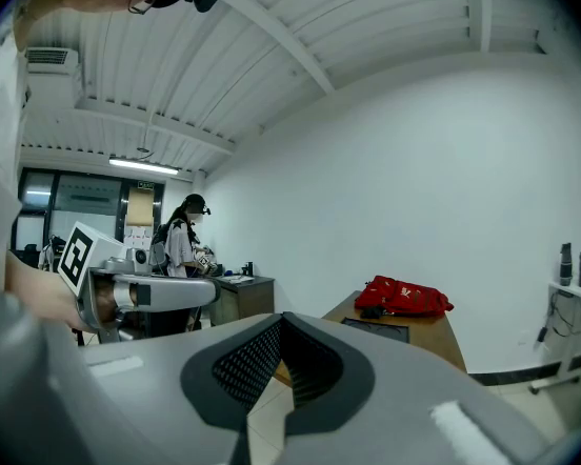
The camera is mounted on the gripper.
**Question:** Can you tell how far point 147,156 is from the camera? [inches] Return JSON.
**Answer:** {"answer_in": 88.3}

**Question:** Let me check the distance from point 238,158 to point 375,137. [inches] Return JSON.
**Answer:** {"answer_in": 81.7}

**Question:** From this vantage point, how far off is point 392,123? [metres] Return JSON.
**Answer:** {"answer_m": 1.021}

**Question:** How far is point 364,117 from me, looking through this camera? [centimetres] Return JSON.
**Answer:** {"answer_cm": 116.6}

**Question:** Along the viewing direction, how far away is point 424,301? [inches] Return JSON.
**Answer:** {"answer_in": 25.2}

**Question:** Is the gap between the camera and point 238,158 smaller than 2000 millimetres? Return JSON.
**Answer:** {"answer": false}

